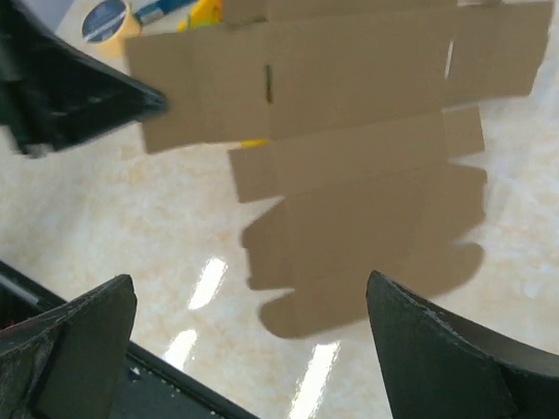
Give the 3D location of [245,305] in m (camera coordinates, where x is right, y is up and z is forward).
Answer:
(-0.042, -0.119, 0.496)

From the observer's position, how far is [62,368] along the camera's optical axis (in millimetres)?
88

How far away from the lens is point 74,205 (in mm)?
633

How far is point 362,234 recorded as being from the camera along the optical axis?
0.39 metres

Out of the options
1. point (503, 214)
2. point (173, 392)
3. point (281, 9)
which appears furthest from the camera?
point (173, 392)

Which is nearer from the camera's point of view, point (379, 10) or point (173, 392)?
point (379, 10)

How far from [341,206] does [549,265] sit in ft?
0.76

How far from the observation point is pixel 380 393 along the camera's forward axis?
16.58 inches

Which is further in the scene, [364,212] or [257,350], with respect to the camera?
[257,350]

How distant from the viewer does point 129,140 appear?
643mm

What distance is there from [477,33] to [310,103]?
155 mm

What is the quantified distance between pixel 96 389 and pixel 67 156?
0.66m

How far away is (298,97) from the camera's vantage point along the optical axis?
12.75 inches

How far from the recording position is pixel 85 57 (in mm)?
260

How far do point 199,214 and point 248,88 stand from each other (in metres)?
0.28

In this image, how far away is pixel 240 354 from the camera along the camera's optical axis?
477 mm

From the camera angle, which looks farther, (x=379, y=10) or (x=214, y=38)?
(x=379, y=10)

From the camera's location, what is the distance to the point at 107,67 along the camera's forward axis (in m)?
0.27

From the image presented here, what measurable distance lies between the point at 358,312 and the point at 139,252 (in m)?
0.32

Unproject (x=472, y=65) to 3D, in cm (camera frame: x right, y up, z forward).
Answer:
(16.6, 12.4, 36.0)

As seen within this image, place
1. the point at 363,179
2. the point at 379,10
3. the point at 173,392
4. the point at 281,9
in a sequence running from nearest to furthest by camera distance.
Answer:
the point at 281,9, the point at 379,10, the point at 363,179, the point at 173,392

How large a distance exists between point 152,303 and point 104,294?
1.471 ft

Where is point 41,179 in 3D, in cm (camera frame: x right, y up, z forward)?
(-40.6, 5.1, 67.4)
